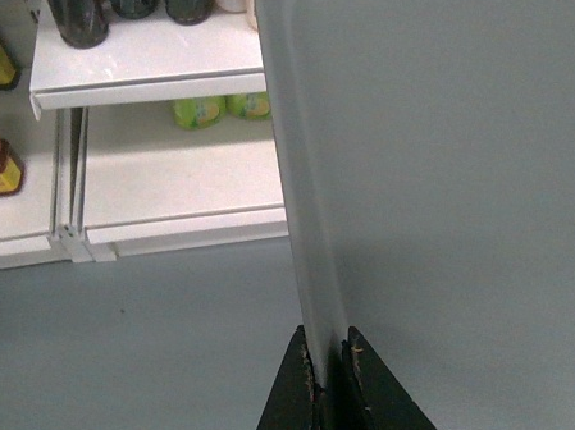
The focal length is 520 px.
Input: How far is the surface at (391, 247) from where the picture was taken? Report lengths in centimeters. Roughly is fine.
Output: roughly 11 cm
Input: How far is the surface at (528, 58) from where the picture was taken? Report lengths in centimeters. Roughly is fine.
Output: roughly 14 cm
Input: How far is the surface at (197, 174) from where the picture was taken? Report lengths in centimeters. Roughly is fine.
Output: roughly 91 cm
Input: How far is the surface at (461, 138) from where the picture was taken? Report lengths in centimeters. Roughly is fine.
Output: roughly 13 cm
